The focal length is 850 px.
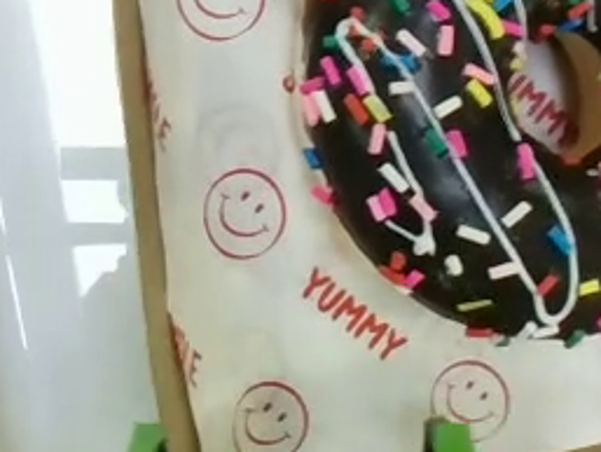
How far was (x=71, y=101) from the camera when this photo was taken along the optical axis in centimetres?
16.1

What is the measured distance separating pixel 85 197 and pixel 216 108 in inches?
1.23

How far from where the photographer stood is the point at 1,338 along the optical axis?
0.517ft

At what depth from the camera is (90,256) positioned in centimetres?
16.4

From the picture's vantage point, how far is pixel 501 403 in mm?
181

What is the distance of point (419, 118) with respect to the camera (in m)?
0.135

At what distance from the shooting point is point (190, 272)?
16.7cm

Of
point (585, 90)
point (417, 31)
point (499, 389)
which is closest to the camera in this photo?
point (417, 31)

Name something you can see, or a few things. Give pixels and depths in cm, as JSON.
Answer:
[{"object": "cardboard box", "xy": [132, 125], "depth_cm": 14.1}, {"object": "sprinkled chocolate donut", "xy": [436, 78], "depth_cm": 13.5}]

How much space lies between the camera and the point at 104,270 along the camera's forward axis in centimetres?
16.4

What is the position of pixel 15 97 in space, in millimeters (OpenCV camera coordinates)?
(-56, -25, 158)

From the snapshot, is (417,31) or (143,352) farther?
(143,352)

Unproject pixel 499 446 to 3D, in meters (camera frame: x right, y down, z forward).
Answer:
(0.044, 0.049, 0.181)

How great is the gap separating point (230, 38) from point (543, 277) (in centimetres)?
7.6

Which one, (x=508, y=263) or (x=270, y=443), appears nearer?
(x=508, y=263)

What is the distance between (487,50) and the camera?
13.6 cm

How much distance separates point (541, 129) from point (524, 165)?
0.127ft

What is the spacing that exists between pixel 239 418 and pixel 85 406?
0.104 ft
